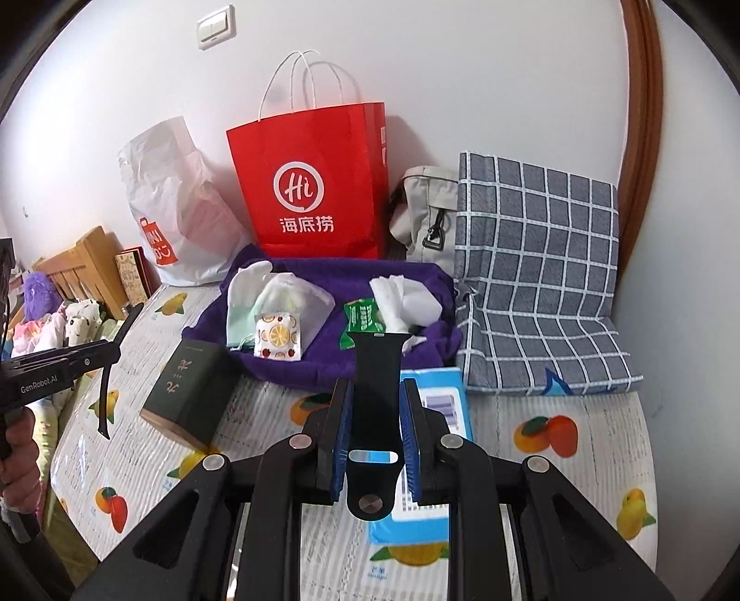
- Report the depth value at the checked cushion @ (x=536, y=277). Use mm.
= 346
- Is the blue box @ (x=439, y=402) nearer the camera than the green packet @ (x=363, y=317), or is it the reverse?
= blue box
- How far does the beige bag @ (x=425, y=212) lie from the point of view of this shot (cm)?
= 40.9
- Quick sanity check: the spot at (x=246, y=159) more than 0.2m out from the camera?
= Yes.
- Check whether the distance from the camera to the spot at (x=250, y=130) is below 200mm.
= No.
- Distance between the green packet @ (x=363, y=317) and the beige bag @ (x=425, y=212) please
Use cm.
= 18.7
